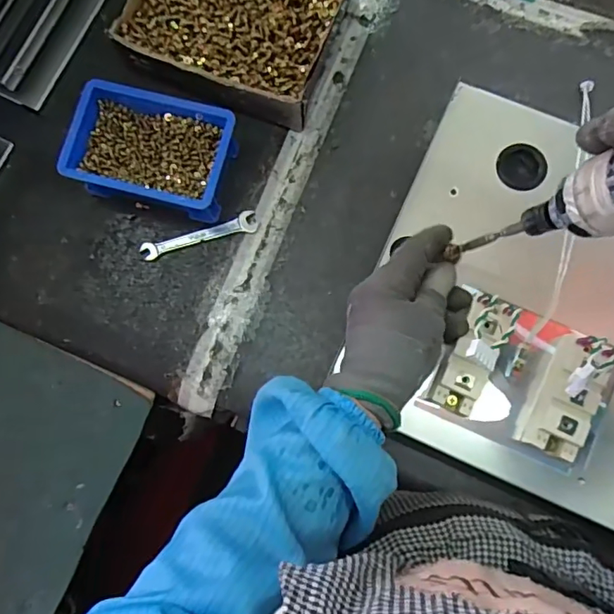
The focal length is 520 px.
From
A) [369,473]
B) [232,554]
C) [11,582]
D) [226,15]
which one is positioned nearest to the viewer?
[232,554]

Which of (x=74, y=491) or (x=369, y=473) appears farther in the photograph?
(x=74, y=491)

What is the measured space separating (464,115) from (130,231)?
34.1 cm

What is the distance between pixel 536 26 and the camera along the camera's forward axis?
0.550m

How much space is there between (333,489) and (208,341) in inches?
8.84

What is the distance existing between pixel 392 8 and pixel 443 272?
342mm

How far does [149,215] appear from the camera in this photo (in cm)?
53.6

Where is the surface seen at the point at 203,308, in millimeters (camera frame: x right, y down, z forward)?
(-101, 2, 511)

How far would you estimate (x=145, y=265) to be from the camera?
524mm

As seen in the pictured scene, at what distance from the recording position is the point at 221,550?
0.292 metres

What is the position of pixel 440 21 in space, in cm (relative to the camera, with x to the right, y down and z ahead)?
(14.3, -30.6, 55.8)

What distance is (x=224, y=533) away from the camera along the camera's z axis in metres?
0.300

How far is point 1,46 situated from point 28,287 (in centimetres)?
23.5

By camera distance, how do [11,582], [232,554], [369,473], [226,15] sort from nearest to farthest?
[232,554] → [369,473] → [11,582] → [226,15]

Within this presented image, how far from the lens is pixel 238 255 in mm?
519

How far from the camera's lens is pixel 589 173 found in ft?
0.845

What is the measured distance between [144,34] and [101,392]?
0.356m

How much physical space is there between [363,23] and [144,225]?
1.050ft

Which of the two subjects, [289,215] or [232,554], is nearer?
[232,554]

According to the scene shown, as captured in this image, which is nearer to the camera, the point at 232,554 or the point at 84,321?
the point at 232,554

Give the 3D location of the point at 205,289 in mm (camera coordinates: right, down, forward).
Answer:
(-100, -18, 515)

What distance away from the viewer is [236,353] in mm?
500

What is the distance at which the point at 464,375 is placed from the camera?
399 millimetres
